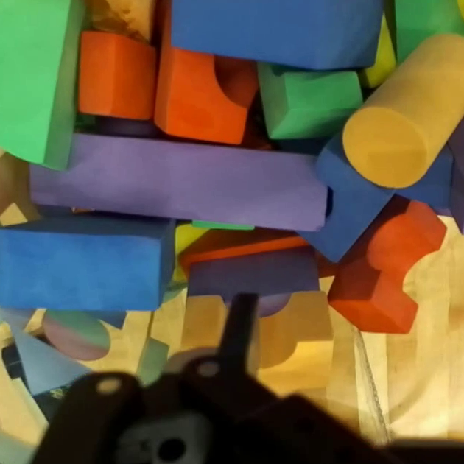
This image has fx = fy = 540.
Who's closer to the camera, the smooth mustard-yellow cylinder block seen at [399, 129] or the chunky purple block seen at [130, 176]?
smooth mustard-yellow cylinder block
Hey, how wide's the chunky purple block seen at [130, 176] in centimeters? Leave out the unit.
3.9
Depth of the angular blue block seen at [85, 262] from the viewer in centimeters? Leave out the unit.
24.7
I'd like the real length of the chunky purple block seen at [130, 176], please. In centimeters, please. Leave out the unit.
14.9
